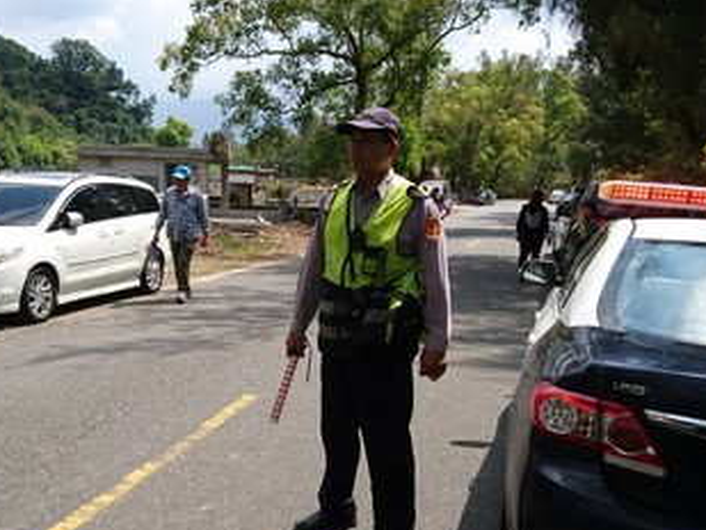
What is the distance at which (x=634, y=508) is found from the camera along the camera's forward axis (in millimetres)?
2643

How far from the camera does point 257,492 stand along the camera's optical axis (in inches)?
174

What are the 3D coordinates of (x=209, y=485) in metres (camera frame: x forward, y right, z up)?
(4.48, -0.76, -1.16)

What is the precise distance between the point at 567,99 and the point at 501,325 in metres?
73.1

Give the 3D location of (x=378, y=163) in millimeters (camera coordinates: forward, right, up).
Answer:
(3577, 98, 409)

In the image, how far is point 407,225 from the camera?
3577mm

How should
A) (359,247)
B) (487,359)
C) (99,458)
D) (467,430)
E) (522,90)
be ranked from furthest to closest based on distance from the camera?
(522,90)
(487,359)
(467,430)
(99,458)
(359,247)

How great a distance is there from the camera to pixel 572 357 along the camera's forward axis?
2.88m

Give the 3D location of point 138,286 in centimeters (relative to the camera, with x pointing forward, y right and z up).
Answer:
(1171, -293, -30)

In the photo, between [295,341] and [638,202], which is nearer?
[295,341]

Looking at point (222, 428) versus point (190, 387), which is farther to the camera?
point (190, 387)

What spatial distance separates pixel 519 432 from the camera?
3104mm

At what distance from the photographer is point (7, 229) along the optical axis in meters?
9.22

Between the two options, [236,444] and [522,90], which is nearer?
[236,444]

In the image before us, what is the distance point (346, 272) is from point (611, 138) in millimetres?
28482

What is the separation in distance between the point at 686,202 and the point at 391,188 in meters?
2.26

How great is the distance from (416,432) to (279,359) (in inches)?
92.8

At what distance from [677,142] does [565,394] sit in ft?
68.2

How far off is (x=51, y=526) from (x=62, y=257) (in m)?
6.25

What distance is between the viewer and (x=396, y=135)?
3.60 meters

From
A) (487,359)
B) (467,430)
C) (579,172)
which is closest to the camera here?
(467,430)

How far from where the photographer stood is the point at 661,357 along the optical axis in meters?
2.77

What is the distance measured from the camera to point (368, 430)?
11.8 ft
